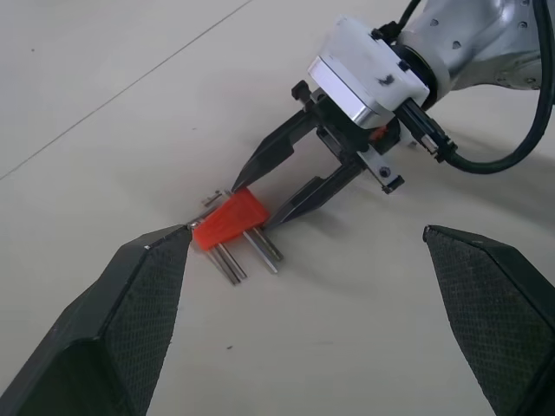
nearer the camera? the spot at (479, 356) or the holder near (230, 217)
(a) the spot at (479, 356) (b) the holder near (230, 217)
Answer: (a)
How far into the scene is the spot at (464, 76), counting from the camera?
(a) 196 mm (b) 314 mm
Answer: (a)
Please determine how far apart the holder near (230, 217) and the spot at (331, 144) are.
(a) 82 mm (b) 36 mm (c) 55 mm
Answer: (a)
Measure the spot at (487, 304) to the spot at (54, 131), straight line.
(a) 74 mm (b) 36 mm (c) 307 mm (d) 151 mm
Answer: (c)
